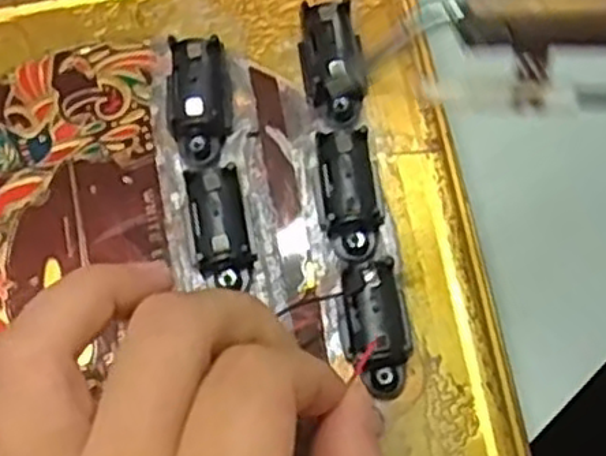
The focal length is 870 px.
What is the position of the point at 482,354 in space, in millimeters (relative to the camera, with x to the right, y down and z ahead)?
(49, 34, 234)

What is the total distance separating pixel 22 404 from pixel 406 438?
0.11m

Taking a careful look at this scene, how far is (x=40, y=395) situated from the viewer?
16.0 cm

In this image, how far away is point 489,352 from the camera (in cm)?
23.4

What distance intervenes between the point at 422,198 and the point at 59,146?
0.10m

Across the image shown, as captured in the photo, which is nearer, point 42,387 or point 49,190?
point 42,387

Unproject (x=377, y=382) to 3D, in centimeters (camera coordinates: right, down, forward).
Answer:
(1.9, 4.0, 22.5)

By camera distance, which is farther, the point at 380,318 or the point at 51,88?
the point at 51,88

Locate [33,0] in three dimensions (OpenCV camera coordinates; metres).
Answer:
(-0.081, -0.068, 0.267)

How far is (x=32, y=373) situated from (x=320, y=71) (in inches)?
4.86

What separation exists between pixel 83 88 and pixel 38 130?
0.059 ft

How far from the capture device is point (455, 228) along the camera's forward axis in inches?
9.61

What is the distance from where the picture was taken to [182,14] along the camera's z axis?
264 mm

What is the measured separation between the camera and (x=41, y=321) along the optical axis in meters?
0.17

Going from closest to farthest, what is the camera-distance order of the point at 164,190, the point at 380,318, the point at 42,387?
the point at 42,387
the point at 380,318
the point at 164,190

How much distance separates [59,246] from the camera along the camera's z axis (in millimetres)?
243

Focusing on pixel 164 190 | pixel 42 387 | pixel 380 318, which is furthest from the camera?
pixel 164 190

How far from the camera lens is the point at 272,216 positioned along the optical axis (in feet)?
0.80

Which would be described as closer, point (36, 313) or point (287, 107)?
point (36, 313)

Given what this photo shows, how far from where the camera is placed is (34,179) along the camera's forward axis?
24.9cm

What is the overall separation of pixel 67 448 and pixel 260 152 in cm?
11.5

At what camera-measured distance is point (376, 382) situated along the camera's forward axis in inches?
8.84
